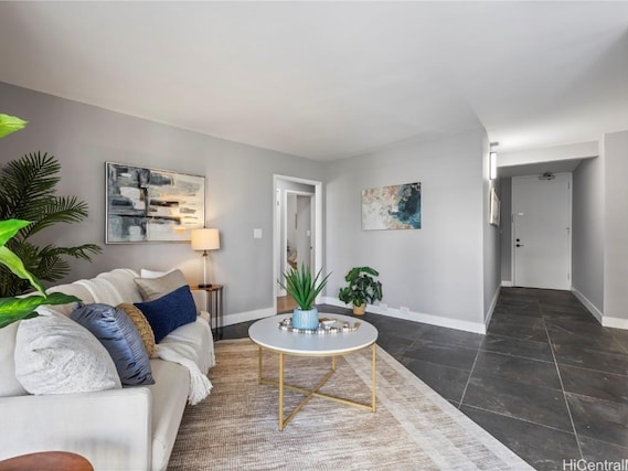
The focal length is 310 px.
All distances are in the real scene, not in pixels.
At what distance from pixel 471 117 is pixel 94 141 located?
12.4ft

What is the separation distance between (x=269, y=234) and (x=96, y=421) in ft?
11.2

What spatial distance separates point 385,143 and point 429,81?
1786 millimetres

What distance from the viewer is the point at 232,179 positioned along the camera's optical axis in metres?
3.98

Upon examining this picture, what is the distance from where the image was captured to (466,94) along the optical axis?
280 cm

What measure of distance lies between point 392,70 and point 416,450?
245 cm

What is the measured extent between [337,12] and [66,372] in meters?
2.09

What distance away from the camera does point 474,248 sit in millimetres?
3735

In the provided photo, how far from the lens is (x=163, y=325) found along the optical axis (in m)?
2.10

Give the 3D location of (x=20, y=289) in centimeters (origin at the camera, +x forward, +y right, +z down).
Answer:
(203, -199, 37)

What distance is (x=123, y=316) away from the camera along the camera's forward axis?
1496 mm

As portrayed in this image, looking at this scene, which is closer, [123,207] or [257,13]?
[257,13]

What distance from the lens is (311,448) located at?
167cm

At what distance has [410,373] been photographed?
260 centimetres

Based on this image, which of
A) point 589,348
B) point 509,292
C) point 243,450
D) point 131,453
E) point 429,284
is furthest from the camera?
point 509,292

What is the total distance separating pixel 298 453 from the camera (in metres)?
1.63

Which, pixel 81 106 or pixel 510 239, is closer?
pixel 81 106

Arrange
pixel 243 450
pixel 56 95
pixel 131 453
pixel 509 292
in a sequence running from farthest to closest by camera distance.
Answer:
1. pixel 509 292
2. pixel 56 95
3. pixel 243 450
4. pixel 131 453

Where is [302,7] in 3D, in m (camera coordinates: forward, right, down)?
(1.68, -0.06, -1.22)

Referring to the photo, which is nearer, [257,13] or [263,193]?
[257,13]

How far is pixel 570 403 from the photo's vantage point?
2.18m

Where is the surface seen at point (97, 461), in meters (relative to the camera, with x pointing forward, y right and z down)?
(1.06, -0.76, 0.79)

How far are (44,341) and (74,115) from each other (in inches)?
99.3
